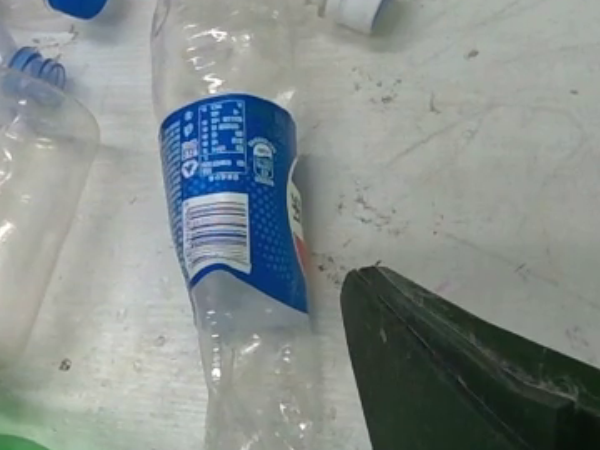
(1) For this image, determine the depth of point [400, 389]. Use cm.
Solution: 12.3 cm
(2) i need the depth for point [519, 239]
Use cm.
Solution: 29.9 cm
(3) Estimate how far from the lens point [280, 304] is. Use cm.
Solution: 26.0 cm
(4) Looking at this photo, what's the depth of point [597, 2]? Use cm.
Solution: 32.9 cm
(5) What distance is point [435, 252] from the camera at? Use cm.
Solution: 30.1 cm
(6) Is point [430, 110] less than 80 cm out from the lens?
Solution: yes
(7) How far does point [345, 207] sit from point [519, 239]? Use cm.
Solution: 6.6 cm
